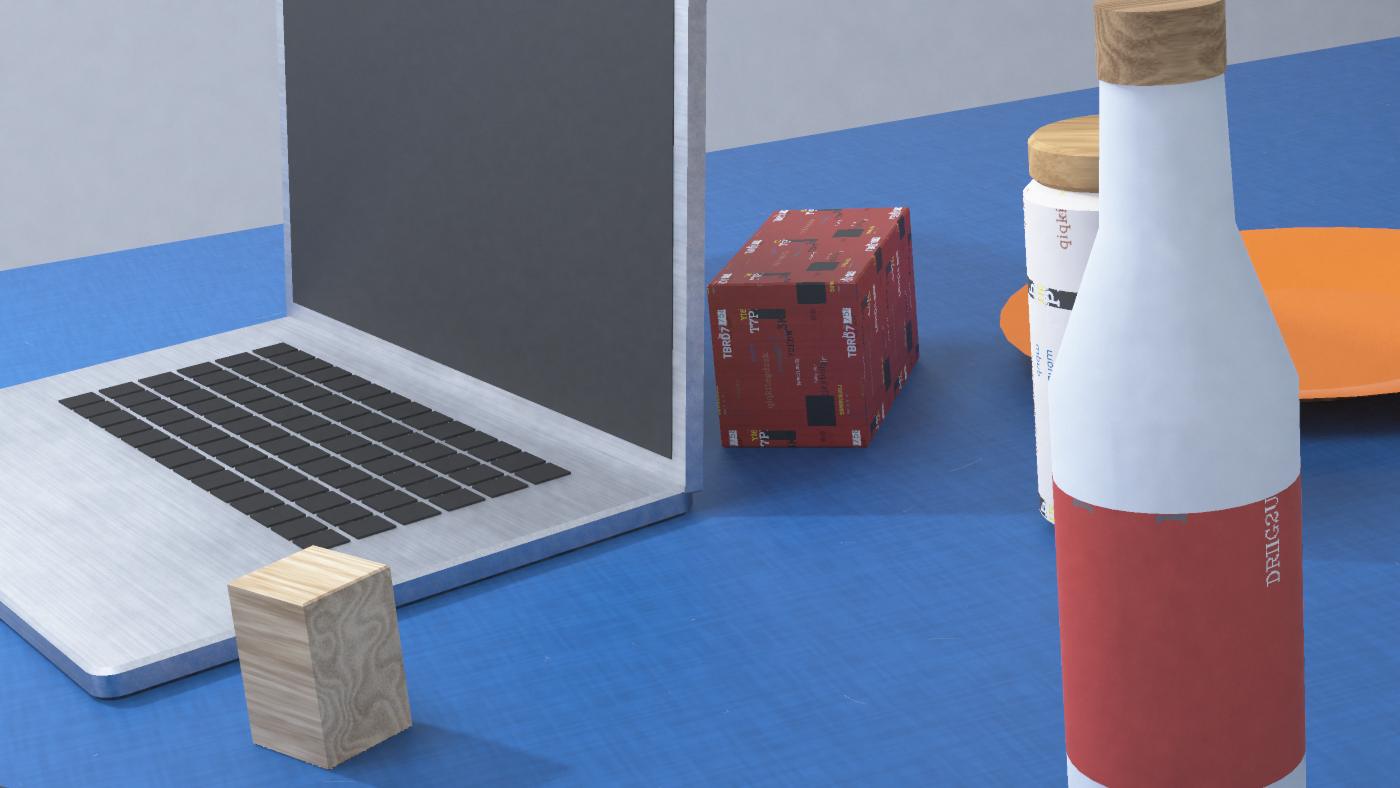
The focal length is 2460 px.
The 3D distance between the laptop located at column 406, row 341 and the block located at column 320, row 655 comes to 14.9 inches.
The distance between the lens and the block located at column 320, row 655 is 29.2 inches.
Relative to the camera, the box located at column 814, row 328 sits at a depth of 38.4 inches.
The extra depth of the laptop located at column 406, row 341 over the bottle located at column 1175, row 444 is 20.9 inches.
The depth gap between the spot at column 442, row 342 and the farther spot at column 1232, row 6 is 137.3 inches.
